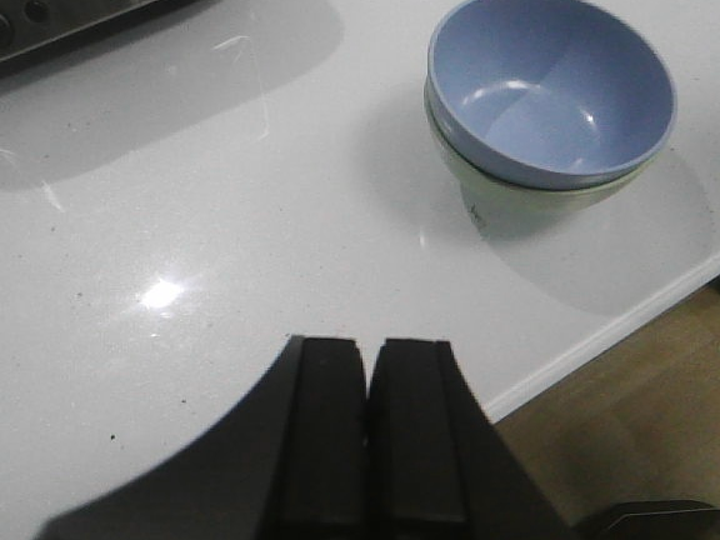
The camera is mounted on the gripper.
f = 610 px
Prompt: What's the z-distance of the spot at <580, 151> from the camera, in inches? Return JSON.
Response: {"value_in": 14.2}

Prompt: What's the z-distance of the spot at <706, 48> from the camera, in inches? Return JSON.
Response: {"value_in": 16.4}

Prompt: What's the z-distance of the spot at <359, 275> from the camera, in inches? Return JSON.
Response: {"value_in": 13.9}

